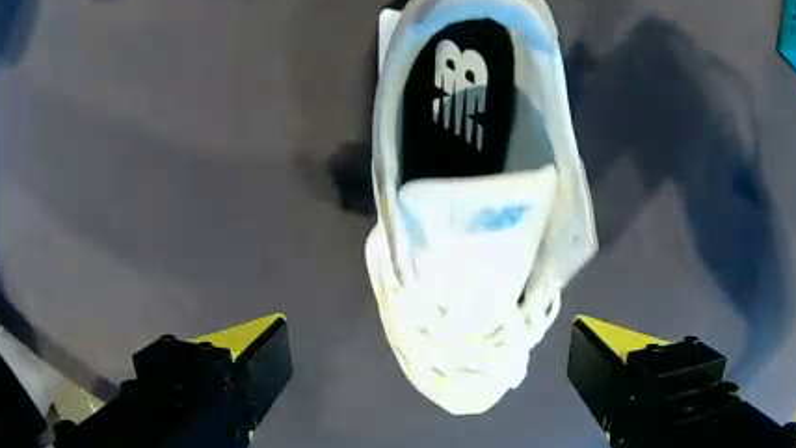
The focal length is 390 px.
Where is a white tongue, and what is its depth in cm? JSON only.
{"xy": [473, 229], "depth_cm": 15.8}
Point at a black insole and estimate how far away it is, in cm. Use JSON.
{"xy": [462, 95], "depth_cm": 20.6}
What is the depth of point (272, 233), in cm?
26.3
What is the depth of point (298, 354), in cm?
29.2
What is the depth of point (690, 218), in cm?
28.4
